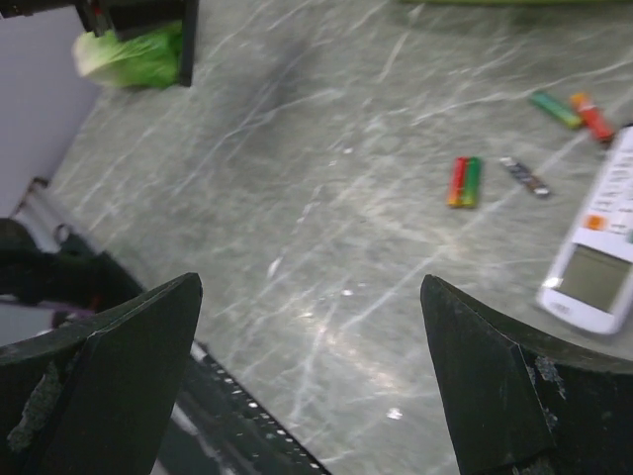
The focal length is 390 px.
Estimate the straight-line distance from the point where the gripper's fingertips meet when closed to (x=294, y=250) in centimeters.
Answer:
24.6

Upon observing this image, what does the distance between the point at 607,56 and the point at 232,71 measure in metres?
0.41

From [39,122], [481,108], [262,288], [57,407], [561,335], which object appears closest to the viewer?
[57,407]

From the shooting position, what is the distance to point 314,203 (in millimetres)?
397

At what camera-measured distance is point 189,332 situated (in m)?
0.14

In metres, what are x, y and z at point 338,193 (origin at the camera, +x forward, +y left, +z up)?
(0.386, -0.015, 0.041)

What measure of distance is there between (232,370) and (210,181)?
22.5 cm

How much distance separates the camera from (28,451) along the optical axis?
6.7 centimetres

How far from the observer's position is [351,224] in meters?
0.37

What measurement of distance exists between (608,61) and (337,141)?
235 mm

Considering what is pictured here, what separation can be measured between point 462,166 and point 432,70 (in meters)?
0.11

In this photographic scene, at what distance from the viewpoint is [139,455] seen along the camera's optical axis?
0.10m

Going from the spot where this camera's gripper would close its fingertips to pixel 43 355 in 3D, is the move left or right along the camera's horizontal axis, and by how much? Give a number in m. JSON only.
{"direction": "left", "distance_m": 0.047}

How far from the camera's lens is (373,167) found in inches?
14.76

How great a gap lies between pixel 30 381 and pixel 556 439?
0.09 m

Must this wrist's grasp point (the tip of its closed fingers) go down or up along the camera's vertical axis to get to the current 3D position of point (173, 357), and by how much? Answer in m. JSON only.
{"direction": "down", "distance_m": 0.020}

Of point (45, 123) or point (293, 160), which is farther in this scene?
point (45, 123)

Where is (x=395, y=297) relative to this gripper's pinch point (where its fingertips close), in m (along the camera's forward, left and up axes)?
(0.184, -0.066, -0.035)

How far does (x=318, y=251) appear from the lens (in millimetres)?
380

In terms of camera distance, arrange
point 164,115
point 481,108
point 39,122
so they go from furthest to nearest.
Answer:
point 39,122
point 164,115
point 481,108

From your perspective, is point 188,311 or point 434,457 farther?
point 434,457

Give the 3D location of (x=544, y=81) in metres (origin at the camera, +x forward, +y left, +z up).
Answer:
(0.320, -0.183, 0.127)

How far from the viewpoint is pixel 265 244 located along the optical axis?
41.2cm

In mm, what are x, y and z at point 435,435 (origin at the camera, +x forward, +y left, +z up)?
(291, -84, -151)

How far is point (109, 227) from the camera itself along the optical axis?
55.3cm

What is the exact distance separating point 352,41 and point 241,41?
17.4 centimetres

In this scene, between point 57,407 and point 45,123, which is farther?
point 45,123
